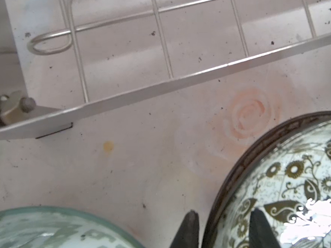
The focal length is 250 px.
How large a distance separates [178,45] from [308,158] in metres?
0.099

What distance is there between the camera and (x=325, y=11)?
15.0 cm

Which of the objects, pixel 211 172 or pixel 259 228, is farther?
pixel 211 172

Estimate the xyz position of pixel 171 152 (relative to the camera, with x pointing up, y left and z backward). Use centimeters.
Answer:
(-1.5, -0.5, -16.0)

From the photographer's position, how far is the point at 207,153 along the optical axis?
0.520ft

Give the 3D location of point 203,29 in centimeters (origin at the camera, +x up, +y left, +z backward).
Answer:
(5.8, -2.4, -15.9)

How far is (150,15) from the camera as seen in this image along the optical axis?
0.531 ft

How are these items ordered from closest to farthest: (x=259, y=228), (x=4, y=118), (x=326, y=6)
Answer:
(x=259, y=228)
(x=4, y=118)
(x=326, y=6)

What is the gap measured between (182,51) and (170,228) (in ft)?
0.325

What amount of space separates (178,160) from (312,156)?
0.077 meters

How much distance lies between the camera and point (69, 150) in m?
0.166

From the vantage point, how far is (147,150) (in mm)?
162

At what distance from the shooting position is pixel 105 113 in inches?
6.46

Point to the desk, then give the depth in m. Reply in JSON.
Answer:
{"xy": [127, 170], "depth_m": 0.163}

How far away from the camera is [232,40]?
157 millimetres

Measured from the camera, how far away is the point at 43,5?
168 millimetres

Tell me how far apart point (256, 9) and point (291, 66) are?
4.4 cm
